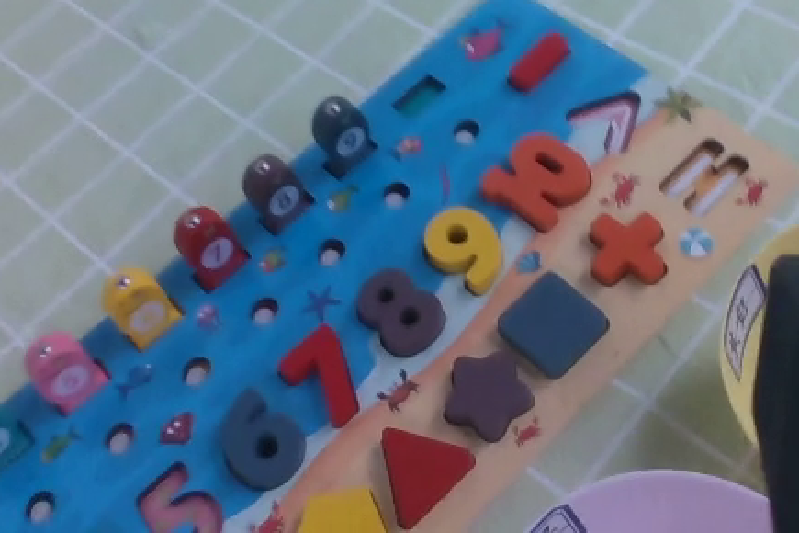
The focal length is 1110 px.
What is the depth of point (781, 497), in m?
0.11
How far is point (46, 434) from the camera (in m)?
0.46
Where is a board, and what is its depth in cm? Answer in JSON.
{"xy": [511, 215], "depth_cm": 48.2}
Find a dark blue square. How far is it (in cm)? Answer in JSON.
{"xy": [551, 322], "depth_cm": 43.9}
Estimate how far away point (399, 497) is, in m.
0.41
